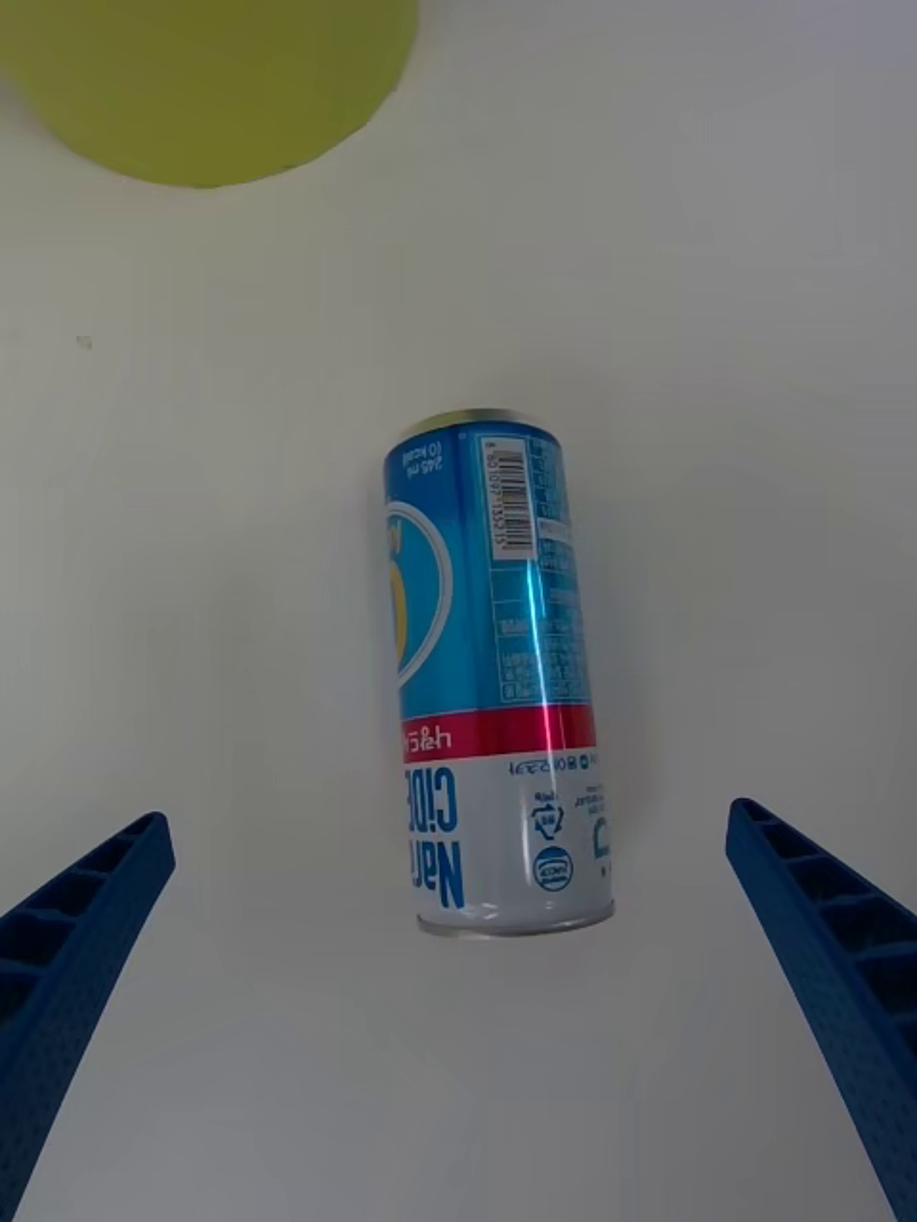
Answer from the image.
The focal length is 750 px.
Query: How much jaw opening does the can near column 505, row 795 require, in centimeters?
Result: roughly 5.0 cm
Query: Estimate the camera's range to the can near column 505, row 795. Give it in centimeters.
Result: roughly 18.0 cm
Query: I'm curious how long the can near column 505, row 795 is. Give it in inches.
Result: roughly 5.2 in
